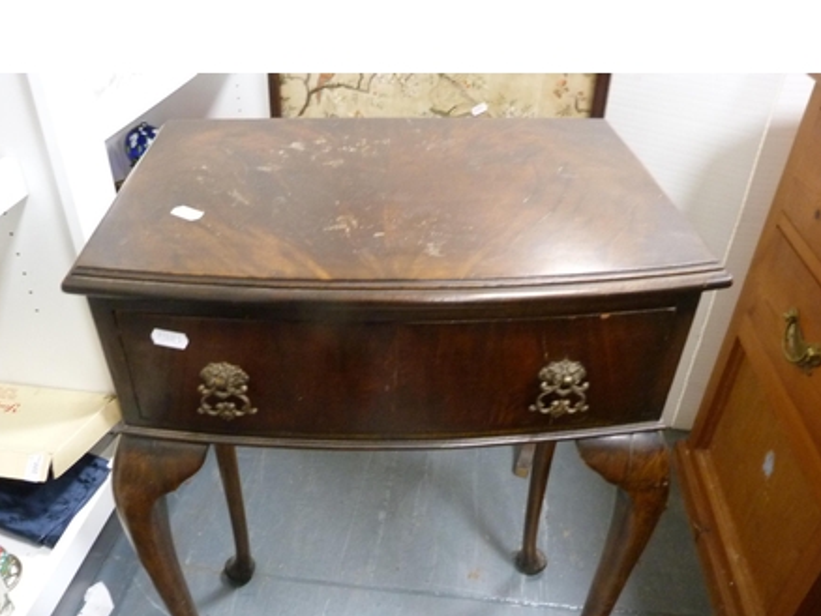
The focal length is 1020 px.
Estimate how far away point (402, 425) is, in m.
0.789
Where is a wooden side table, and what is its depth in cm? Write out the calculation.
Pixel: (390, 317)
Endpoints: (98, 322), (728, 283)
Apparent size = √((728 - 98)² + (322 - 283)²) = 631 px
Real size ≈ 47.5 cm
Distance from the camera = focal length · real size / apparent size = 1020 · 47.5 / 631 = 76.8 cm
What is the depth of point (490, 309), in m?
0.727
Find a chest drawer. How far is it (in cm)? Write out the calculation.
Pixel: (394, 375)
Endpoints: (119, 381), (670, 369)
Apparent size = √((670 - 119)² + (381 - 369)²) = 551 px
Real size ≈ 41.2 cm
Distance from the camera = focal length · real size / apparent size = 1020 · 41.2 / 551 = 76.3 cm
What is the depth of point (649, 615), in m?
1.179
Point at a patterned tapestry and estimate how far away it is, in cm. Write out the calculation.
Pixel: (435, 92)
Endpoints: (278, 92), (593, 92)
Apparent size = 593 - 278 = 315 px
Real size ≈ 37.8 cm
Distance from the camera = focal length · real size / apparent size = 1020 · 37.8 / 315 = 122.4 cm
